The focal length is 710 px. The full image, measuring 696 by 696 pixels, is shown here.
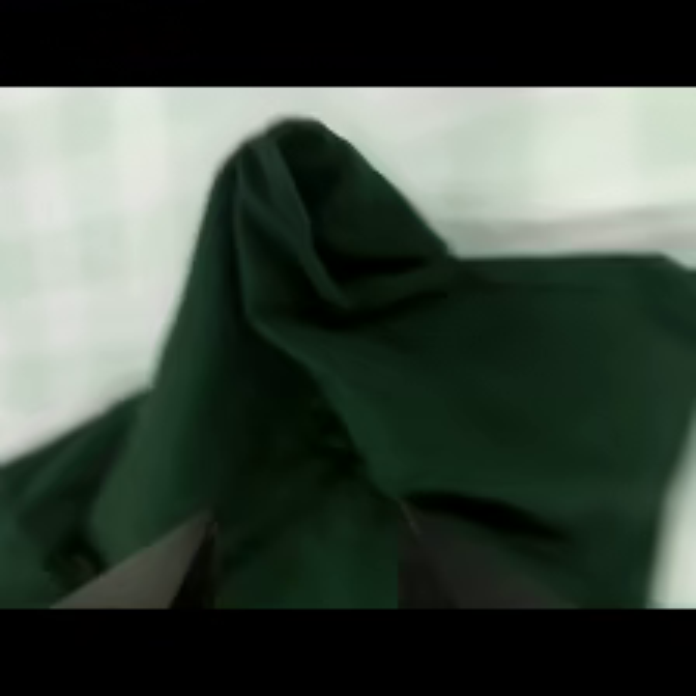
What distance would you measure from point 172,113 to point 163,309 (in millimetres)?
111

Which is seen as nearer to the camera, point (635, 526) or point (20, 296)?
point (635, 526)

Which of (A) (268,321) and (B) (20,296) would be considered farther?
(B) (20,296)

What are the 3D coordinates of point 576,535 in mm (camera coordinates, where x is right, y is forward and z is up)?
(126, 328, -69)

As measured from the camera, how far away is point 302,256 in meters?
0.347

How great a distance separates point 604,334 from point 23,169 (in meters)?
0.365

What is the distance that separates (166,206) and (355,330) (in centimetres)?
14.5

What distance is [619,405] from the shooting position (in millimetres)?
312

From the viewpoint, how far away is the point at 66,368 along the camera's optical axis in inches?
18.80

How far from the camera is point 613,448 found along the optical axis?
0.316 metres

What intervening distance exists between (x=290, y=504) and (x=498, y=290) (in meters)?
0.154

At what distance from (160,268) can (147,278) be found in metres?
0.012

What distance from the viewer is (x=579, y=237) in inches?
12.27

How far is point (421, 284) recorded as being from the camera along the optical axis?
0.339 meters

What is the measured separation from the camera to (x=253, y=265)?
0.349 meters

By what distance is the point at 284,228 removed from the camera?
0.346m

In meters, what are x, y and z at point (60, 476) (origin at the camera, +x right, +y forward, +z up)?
(-0.162, 0.477, -0.060)

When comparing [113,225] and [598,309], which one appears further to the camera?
[113,225]

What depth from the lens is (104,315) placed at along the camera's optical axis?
45.2 centimetres

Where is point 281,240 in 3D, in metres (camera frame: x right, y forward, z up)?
(-0.010, 0.348, 0.071)

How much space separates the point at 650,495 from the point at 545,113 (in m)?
0.174
